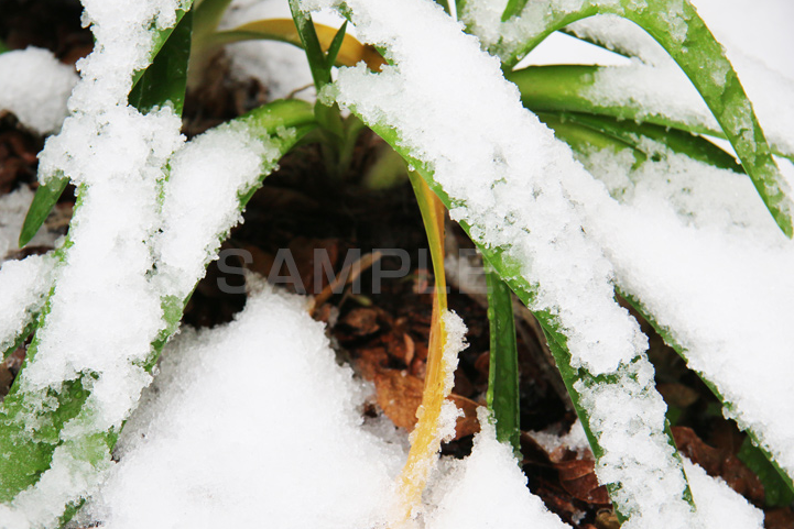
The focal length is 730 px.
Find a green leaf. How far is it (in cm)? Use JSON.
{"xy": [55, 410], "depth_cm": 27.3}
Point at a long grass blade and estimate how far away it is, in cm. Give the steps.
Location: (555, 342)
Edge pixels: (380, 124), (694, 507)
Size in pixels = sqrt((694 - 380)^2 + (507 - 124)^2) = 495 px
True size: about 19.3 cm
Depth = focal length * true size / size in pixels = 730 * 19.3 / 495 = 28.5 cm
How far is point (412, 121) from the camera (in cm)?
28.0
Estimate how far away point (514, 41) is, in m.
0.324
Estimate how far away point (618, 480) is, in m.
0.283
